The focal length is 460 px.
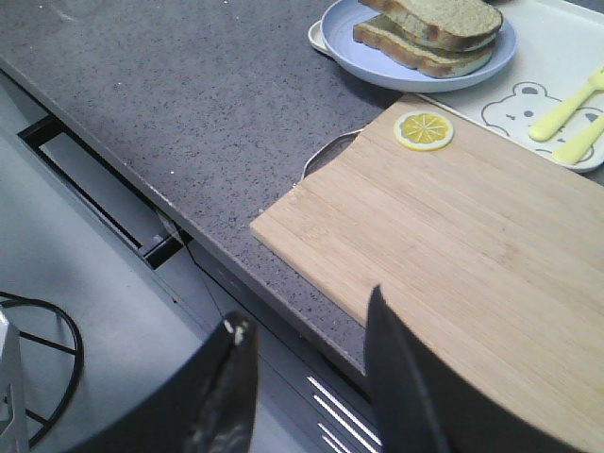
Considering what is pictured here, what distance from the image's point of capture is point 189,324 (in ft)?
4.150

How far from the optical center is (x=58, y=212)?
1539 millimetres

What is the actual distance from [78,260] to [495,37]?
51.42 inches

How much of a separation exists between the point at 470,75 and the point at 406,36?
9.0 centimetres

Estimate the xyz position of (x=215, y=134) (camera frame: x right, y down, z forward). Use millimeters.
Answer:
(-93, -90, 519)

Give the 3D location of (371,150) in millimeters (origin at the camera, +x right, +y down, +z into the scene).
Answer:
(72, -65, 462)

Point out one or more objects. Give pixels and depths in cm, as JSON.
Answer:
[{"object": "sandwich", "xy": [434, 27], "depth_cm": 48.8}]

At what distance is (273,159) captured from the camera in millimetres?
488

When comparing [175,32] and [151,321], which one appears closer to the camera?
[175,32]

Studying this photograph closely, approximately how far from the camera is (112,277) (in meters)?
1.374

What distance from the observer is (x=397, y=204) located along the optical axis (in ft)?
1.372

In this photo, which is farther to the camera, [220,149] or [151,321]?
[151,321]

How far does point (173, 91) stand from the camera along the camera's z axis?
572 mm

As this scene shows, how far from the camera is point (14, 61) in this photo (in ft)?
2.109

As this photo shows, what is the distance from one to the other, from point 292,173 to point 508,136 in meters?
0.223

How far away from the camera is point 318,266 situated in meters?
0.386

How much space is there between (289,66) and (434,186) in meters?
0.262

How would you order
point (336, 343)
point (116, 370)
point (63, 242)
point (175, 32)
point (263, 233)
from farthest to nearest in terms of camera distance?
1. point (63, 242)
2. point (116, 370)
3. point (175, 32)
4. point (263, 233)
5. point (336, 343)
